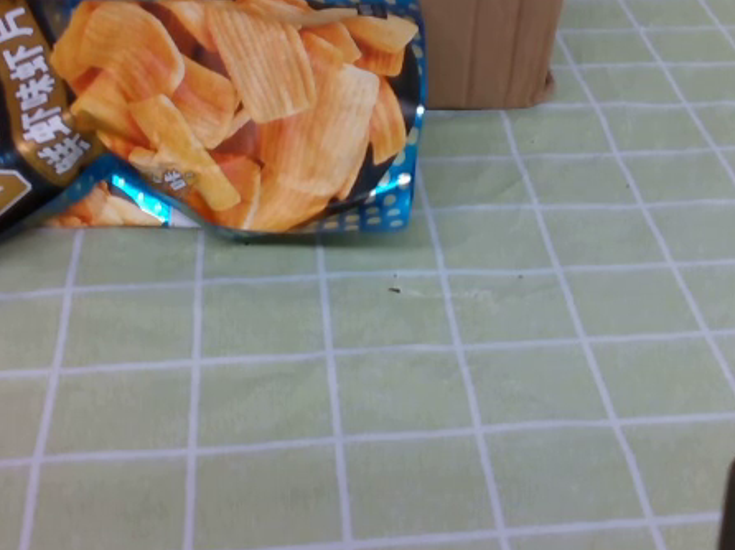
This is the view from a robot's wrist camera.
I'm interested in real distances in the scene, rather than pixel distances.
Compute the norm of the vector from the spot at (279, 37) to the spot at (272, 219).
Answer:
7.1 centimetres
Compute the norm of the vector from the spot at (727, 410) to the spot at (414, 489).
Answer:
11.8 centimetres
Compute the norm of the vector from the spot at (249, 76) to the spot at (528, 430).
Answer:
17.1 centimetres
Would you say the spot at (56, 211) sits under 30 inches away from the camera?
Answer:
Yes
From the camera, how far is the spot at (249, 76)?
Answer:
38.8 centimetres
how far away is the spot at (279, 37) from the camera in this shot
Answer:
38.9 centimetres
